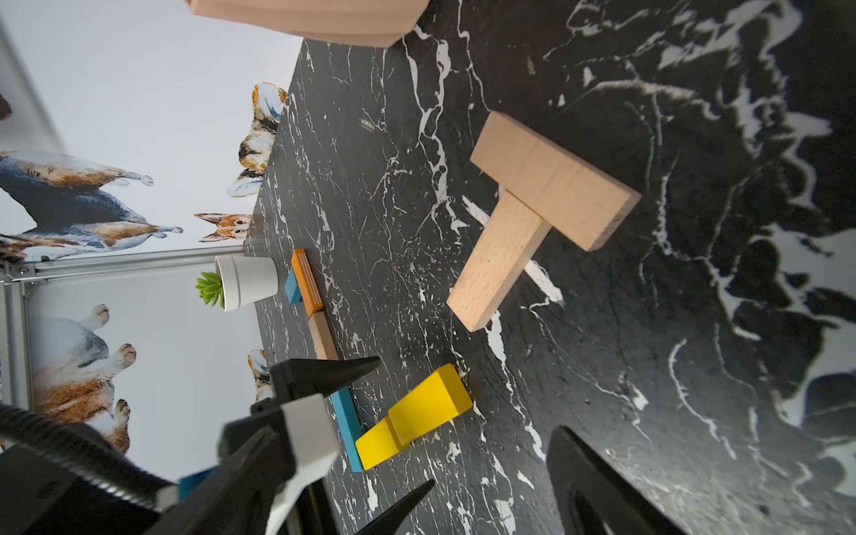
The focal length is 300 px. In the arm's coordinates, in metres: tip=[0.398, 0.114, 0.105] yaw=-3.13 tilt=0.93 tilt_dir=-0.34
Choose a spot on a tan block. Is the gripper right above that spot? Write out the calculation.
Tan block: at (515, 231)
Where the gripper would land: (560, 357)
Gap right in the image ≈ -0.020 m
Gap up in the image ≈ 0.058 m
Image right, in the arm's axes = (cos(yaw), sin(yaw)) = (cos(-3.13), sin(-3.13)) = (-1.000, -0.012)
Image up, in the arm's axes = (-sin(yaw), cos(yaw)) = (0.012, -1.000)
Move = gap right × image right + gap up × image up = -0.020 × (-1.000, -0.012) + 0.058 × (0.012, -1.000) = (0.021, -0.058) m
Target = tip + move = (0.398, 0.114) + (0.021, -0.058) = (0.419, 0.056) m
Length of the move = √(0.021² + (-0.058)²) = 0.062 m
Lined up (within 0.02 m)? 0.062 ≥ 0.02, so no
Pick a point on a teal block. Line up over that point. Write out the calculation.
Teal block: at (343, 402)
Where the gripper would land: (560, 357)
Gap right in the image ≈ -0.244 m
Gap up in the image ≈ -0.143 m
Image right, in the arm's axes = (cos(yaw), sin(yaw)) = (cos(-3.13), sin(-3.13)) = (-1.000, -0.012)
Image up, in the arm's axes = (-sin(yaw), cos(yaw)) = (0.012, -1.000)
Move = gap right × image right + gap up × image up = -0.244 × (-1.000, -0.012) + (-0.143) × (0.012, -1.000) = (0.242, 0.146) m
Target = tip + move = (0.398, 0.114) + (0.242, 0.146) = (0.640, 0.260) m
Length of the move = √(0.242² + 0.146²) = 0.283 m
Lined up before the move (within 0.02 m)? 0.283 ≥ 0.02, so no
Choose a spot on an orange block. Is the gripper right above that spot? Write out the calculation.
Orange block: at (307, 285)
Where the gripper would land: (560, 357)
Gap right in the image ≈ -0.342 m
Gap up in the image ≈ -0.027 m (measured parallel to the ground, though from here the point appears above the landing spot)
Image right, in the arm's axes = (cos(yaw), sin(yaw)) = (cos(-3.13), sin(-3.13)) = (-1.000, -0.012)
Image up, in the arm's axes = (-sin(yaw), cos(yaw)) = (0.012, -1.000)
Move = gap right × image right + gap up × image up = -0.342 × (-1.000, -0.012) + (-0.027) × (0.012, -1.000) = (0.342, 0.031) m
Target = tip + move = (0.398, 0.114) + (0.342, 0.031) = (0.740, 0.145) m
Length of the move = √(0.342² + 0.031²) = 0.343 m
Lined up (within 0.02 m)? 0.343 ≥ 0.02, so no
